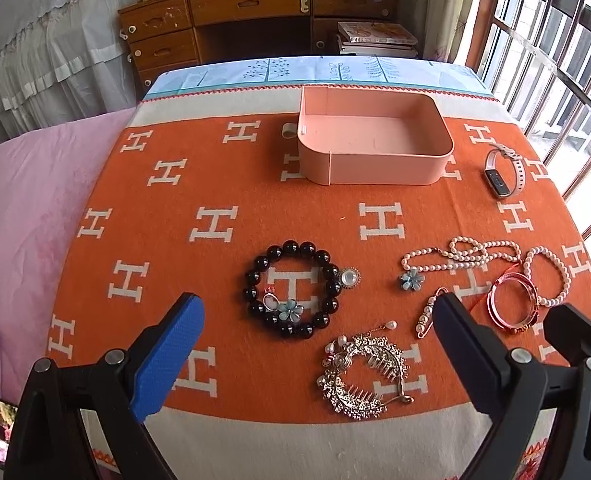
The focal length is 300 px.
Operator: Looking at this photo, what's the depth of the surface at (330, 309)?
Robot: 9.6 inches
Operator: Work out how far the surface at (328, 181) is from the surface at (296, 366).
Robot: 7.6 inches
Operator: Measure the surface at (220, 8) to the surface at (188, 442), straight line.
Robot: 51.6 inches
